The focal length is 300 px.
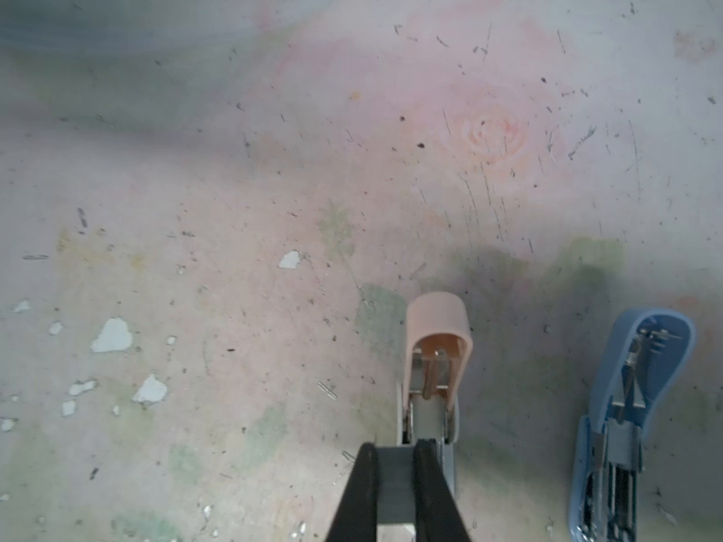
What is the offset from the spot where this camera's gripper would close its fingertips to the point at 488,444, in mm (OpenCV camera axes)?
(57, 29, 55)

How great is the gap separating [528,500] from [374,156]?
0.193m

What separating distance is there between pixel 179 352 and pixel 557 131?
25.0 centimetres

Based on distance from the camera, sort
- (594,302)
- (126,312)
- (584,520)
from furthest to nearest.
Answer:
1. (126,312)
2. (594,302)
3. (584,520)

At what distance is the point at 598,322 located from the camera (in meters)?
0.155

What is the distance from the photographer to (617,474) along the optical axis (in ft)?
0.414

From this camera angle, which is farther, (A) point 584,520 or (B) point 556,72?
(B) point 556,72

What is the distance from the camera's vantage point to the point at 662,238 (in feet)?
0.529

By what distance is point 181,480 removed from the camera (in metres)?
0.158

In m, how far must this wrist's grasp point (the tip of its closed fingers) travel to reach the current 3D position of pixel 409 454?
0.007

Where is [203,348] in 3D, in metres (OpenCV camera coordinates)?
(-0.083, 0.039, 0.171)

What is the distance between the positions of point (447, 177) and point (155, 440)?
206 mm

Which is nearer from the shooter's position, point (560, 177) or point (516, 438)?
point (516, 438)

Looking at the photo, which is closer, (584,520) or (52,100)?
(584,520)

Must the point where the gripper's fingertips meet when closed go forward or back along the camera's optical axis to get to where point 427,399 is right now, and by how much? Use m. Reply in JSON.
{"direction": "forward", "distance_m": 0.044}

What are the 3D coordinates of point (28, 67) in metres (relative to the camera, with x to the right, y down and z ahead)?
(-0.206, -0.119, 0.221)

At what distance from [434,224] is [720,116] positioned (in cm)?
19.7

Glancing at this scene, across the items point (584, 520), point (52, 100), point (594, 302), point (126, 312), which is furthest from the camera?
point (52, 100)

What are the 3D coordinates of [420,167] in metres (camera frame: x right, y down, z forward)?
(0.037, -0.058, 0.184)

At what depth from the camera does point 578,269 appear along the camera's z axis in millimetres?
162

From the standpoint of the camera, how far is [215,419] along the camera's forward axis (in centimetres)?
16.2

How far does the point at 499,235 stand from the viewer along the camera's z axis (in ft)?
0.558

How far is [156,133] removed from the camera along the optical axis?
0.203m

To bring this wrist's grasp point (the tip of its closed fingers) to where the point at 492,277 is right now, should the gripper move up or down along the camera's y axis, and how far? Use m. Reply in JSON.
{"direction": "up", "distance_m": 0.050}

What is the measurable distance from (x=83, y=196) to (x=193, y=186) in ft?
0.206

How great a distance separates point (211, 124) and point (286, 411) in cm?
16.6

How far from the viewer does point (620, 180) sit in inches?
6.74
